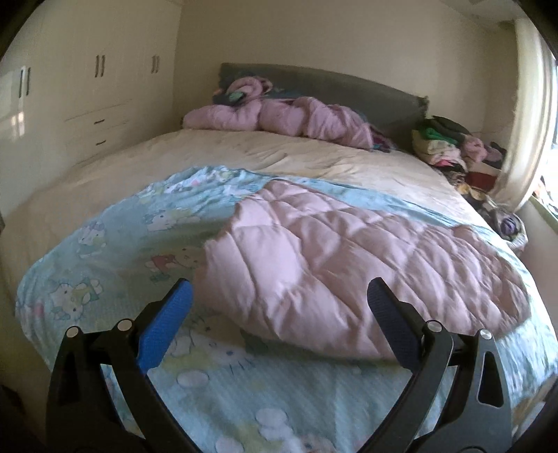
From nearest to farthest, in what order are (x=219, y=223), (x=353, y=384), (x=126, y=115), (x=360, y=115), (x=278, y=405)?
(x=278, y=405) → (x=353, y=384) → (x=219, y=223) → (x=360, y=115) → (x=126, y=115)

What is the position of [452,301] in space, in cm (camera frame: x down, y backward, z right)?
(9.8, -18.6, 21.3)

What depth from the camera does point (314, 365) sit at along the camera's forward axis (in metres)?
0.207

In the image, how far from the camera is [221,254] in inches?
6.93

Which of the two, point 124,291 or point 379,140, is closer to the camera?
point 124,291

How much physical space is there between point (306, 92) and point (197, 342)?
208.7cm

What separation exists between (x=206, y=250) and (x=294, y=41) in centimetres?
240.5

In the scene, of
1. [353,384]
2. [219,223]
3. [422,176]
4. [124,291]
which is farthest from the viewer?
[422,176]

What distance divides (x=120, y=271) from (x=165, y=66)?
2.688 m

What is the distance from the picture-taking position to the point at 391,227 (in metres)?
0.292

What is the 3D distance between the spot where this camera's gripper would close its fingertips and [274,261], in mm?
64

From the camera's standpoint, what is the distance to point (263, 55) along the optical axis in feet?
5.794

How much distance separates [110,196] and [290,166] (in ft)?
2.089

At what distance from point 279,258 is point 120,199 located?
0.518 metres

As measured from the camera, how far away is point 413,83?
160.0 centimetres

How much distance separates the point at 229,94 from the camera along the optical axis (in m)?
1.370

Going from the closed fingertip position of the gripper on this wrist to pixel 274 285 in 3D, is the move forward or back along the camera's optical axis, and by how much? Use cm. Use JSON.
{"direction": "forward", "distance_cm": 4.7}

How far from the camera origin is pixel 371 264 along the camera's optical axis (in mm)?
212

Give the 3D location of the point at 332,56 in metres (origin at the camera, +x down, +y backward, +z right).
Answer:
(-1.695, -1.662, 0.549)

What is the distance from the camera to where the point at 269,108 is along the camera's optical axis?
52.99 inches

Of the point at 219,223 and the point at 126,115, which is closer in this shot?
the point at 219,223

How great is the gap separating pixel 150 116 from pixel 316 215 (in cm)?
252.4

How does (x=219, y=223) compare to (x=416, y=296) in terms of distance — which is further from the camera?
(x=219, y=223)

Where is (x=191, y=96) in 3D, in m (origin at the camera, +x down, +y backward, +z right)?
(-1.522, -2.122, -1.053)

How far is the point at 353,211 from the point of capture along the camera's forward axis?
1.110ft

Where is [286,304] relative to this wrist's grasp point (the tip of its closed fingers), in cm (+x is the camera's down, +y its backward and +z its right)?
(3.5, -4.3, 0.7)

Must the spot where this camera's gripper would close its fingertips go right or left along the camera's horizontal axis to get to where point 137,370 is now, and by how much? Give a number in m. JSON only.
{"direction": "left", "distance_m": 0.042}
